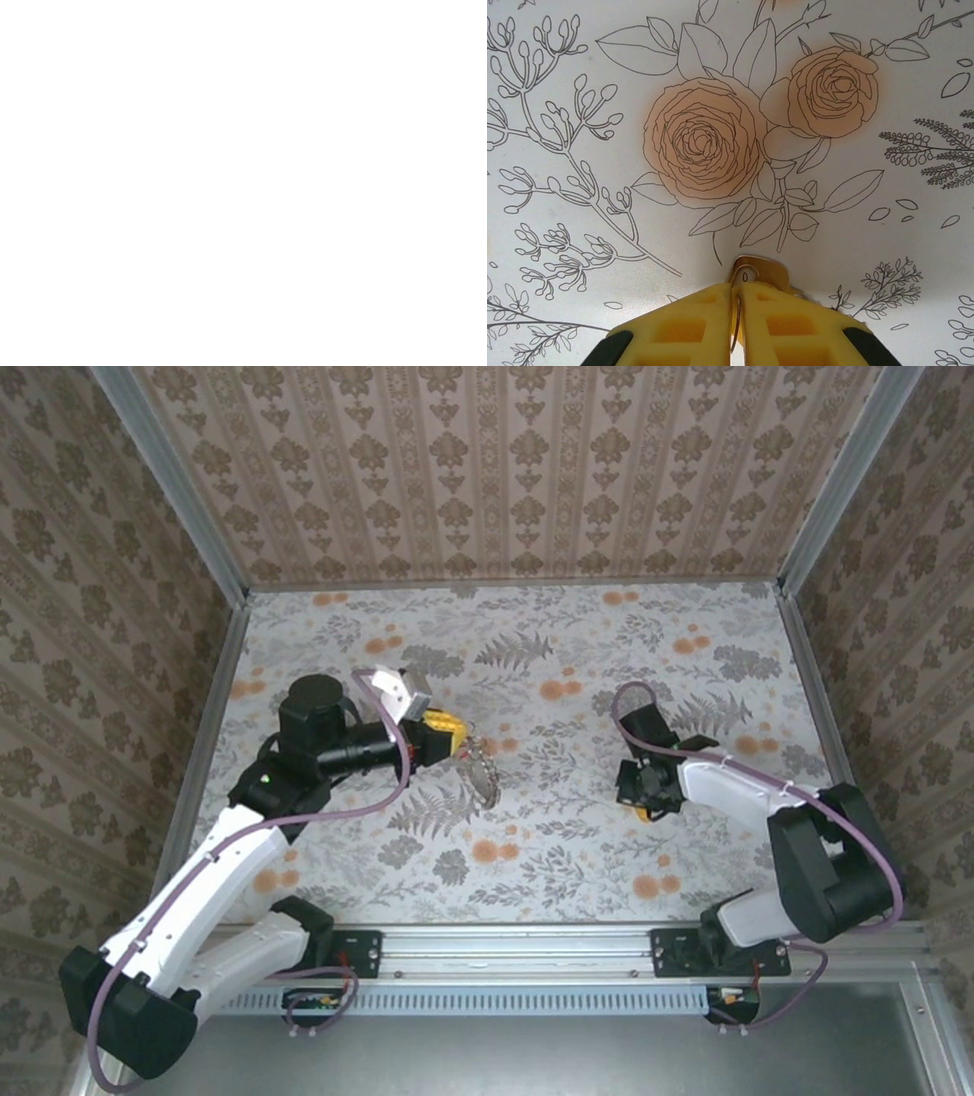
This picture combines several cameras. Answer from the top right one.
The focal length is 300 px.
The lateral shift required before the jaws line up with the flat brass key at pixel x=759, y=267 is 0.3 inches right.
In the wrist camera image, the vertical offset of the flat brass key at pixel x=759, y=267 from the gripper's pointing line is 0.2 inches up.
